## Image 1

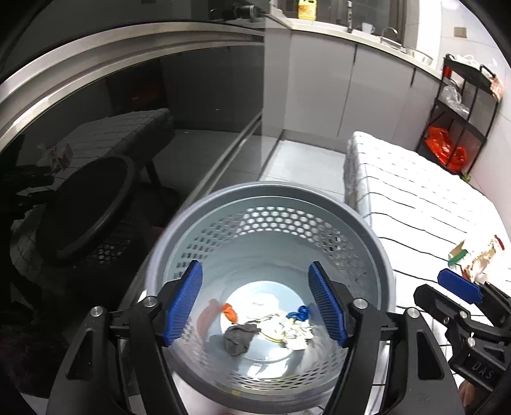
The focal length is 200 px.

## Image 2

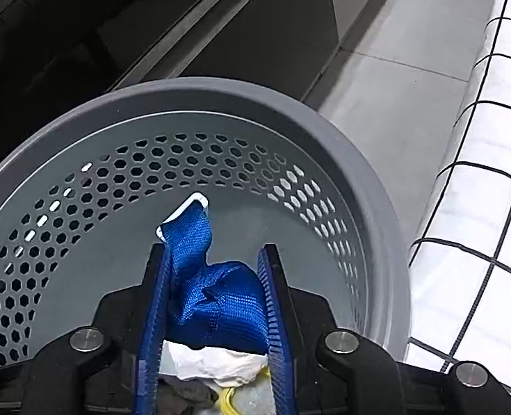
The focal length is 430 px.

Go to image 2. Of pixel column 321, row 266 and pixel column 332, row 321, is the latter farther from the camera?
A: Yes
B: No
B
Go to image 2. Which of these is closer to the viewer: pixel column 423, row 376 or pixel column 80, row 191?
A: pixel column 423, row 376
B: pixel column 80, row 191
A
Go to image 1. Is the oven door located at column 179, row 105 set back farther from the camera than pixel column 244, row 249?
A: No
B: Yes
A
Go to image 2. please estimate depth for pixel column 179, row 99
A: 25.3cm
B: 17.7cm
A
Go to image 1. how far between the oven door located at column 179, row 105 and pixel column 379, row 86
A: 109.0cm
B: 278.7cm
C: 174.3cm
A
